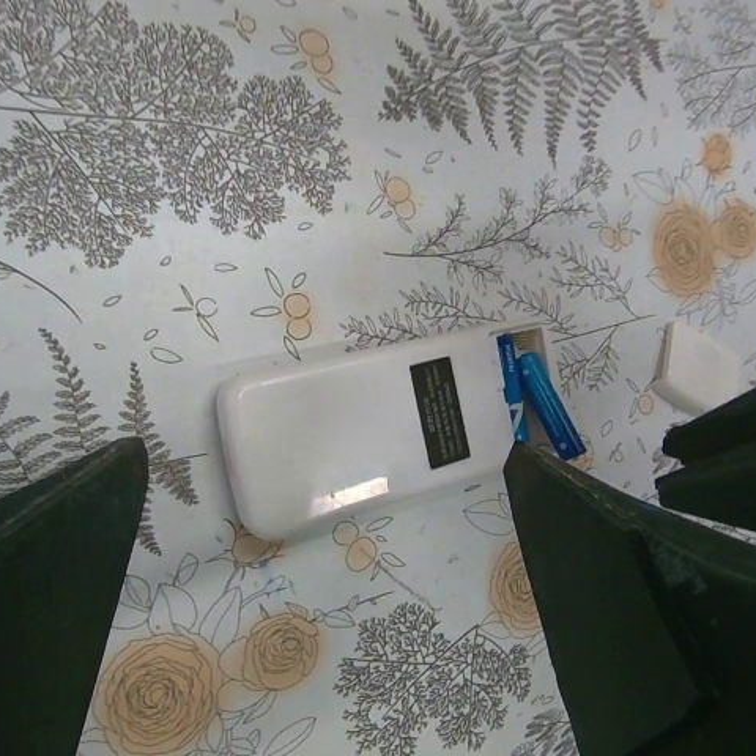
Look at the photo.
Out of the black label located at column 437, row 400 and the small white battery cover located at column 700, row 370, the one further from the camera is the small white battery cover.
